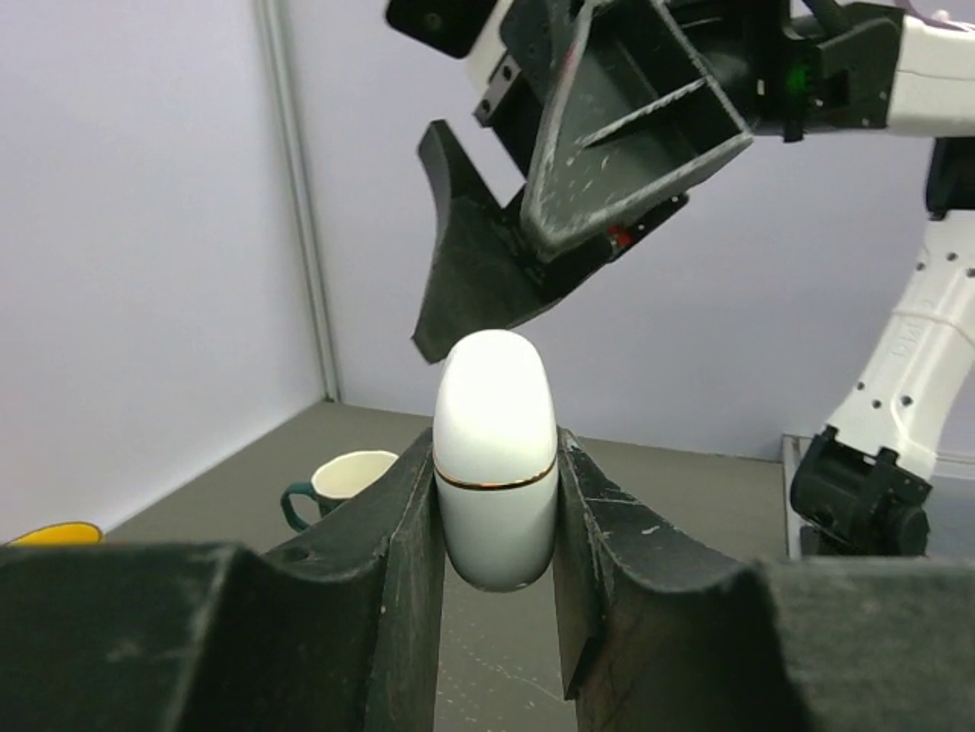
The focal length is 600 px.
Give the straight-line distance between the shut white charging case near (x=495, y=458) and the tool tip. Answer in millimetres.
39
